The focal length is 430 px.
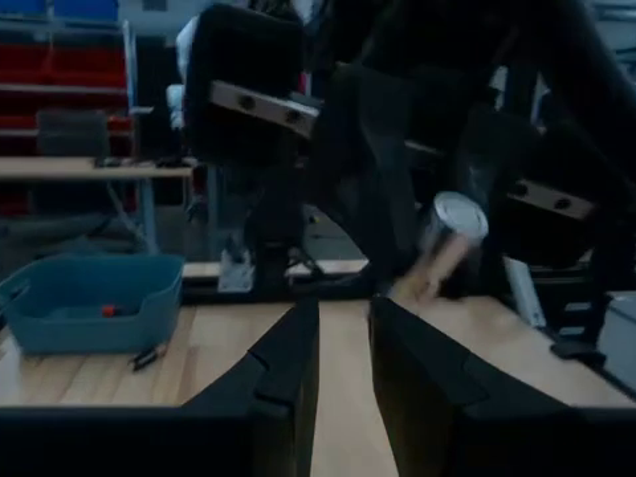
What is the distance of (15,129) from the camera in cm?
297.9

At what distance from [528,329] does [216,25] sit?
0.600 m

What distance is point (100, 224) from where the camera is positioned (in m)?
3.128

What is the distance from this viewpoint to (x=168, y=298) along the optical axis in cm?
51.8

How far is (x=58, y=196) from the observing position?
2986 millimetres

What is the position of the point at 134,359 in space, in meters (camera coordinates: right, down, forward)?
(-0.217, 0.143, 0.494)

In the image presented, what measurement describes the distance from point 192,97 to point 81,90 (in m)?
3.559

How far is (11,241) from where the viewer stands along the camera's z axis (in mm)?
3080

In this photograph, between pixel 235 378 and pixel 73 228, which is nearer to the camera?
pixel 235 378

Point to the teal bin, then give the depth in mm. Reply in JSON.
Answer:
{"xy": [86, 304], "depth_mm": 600}

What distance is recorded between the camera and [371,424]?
411 mm

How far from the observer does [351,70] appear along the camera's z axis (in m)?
0.164

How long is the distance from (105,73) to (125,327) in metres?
3.321

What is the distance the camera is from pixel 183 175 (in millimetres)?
2634

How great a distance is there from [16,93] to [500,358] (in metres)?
3.679

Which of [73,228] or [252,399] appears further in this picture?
[73,228]

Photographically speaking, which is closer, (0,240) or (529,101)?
(529,101)

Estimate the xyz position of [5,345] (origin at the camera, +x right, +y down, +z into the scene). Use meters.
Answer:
(-0.385, 0.132, 0.507)
